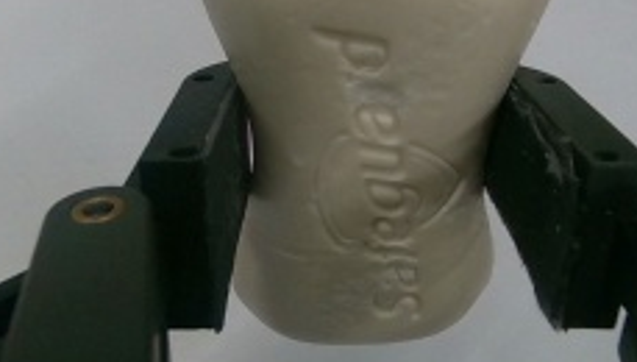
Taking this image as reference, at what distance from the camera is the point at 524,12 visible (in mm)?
86

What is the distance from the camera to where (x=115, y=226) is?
0.074 metres

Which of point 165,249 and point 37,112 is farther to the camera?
point 37,112

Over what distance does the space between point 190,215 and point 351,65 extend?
31mm

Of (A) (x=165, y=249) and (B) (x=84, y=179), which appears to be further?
(B) (x=84, y=179)

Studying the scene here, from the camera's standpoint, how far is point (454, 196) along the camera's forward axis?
10.0cm

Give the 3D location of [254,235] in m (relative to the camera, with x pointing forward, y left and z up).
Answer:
(0.107, 0.011, -0.009)

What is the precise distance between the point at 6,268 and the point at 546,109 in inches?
6.55

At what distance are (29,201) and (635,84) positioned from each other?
223 mm

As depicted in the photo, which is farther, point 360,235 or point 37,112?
point 37,112

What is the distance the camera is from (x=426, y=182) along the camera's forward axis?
96 millimetres

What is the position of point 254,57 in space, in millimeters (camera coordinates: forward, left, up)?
(90, 10, 19)

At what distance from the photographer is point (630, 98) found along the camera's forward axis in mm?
228

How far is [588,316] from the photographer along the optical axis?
8.4cm

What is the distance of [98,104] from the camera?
0.681ft

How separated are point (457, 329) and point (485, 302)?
0.043 ft

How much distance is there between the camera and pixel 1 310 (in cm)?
7.4

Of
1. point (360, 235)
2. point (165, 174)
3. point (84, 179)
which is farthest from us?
point (84, 179)

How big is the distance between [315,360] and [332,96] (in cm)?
11.9

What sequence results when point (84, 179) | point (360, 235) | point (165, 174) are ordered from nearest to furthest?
point (165, 174), point (360, 235), point (84, 179)

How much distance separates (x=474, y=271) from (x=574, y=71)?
0.150 m

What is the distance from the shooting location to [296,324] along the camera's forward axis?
0.109 metres

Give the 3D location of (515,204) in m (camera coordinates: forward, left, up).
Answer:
(0.096, -0.031, -0.004)
